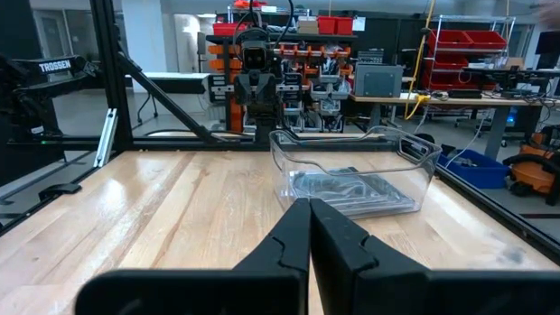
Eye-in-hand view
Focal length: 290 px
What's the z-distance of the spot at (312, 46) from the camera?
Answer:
roughly 2.08 metres
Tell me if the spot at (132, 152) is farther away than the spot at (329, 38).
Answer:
no
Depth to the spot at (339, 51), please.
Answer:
roughly 2.08 metres
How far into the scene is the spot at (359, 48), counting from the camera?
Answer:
roughly 3.46 metres
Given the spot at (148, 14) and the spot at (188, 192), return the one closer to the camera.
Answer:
the spot at (188, 192)
